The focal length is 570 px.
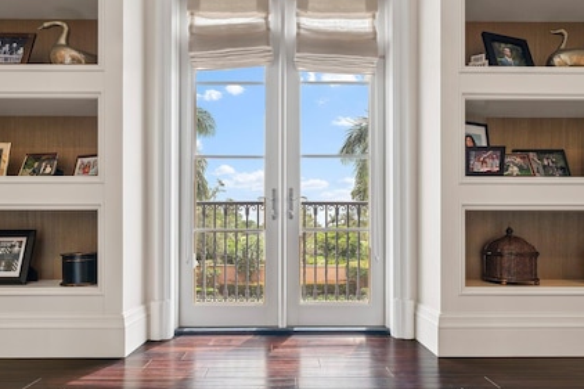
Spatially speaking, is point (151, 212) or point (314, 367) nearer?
point (314, 367)

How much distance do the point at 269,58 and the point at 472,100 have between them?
1.27 m

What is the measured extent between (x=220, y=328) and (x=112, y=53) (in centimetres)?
171

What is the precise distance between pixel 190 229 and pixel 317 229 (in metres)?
0.79

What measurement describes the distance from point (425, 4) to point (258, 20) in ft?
3.23

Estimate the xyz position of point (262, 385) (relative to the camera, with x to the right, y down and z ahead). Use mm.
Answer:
(-118, 757, 2218)

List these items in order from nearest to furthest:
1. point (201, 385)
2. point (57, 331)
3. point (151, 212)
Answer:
point (201, 385) → point (57, 331) → point (151, 212)

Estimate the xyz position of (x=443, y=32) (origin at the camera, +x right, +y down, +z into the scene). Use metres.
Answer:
(0.75, -0.80, 2.88)

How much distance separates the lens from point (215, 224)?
3.55 metres

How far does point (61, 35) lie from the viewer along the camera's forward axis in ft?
10.0

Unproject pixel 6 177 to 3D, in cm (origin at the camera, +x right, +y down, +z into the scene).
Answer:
(-138, -8, 274)

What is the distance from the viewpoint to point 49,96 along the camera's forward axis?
279 centimetres

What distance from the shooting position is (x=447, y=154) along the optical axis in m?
2.83

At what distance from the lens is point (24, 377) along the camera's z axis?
2.34 meters

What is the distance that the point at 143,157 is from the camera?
3.22 meters

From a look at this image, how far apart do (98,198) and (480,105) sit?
6.59 feet

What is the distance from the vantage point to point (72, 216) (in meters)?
3.17

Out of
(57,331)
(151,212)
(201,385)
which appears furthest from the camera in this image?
(151,212)

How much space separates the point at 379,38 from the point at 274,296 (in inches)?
67.9

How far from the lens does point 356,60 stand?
352cm

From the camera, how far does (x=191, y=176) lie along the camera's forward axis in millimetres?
3527

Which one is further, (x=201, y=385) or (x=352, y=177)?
(x=352, y=177)
